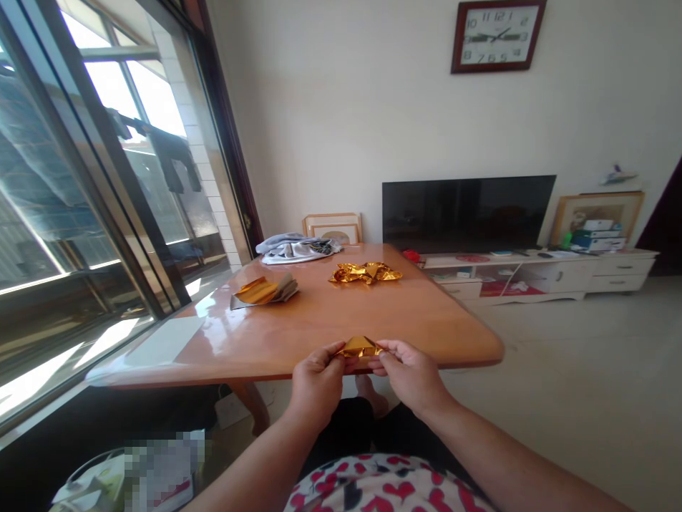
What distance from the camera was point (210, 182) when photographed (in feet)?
5.421

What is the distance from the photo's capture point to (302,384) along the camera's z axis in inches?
11.74

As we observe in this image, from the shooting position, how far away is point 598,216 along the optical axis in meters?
1.947

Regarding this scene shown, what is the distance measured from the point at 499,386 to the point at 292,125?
2184 mm

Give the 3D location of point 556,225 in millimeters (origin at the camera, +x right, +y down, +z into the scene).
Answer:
(1924, -361, 1990)

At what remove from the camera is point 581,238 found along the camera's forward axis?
6.288ft

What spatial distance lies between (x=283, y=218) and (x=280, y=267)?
808mm

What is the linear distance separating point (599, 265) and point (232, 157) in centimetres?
297.7

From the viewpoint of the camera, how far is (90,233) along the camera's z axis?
70.27 inches

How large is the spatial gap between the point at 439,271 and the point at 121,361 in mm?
1923

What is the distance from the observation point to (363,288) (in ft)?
2.587

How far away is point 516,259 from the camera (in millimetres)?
1773

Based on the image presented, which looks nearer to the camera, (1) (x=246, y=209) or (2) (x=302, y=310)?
(2) (x=302, y=310)

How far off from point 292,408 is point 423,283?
62.0cm

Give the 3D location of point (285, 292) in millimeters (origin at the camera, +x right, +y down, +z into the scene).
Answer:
(-166, 146, 690)

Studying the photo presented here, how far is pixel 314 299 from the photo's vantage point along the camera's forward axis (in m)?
0.706

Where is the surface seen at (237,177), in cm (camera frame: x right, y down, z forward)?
(-67.3, -67.6, 155.4)

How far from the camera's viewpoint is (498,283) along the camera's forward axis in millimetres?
1973

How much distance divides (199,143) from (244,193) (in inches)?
17.36
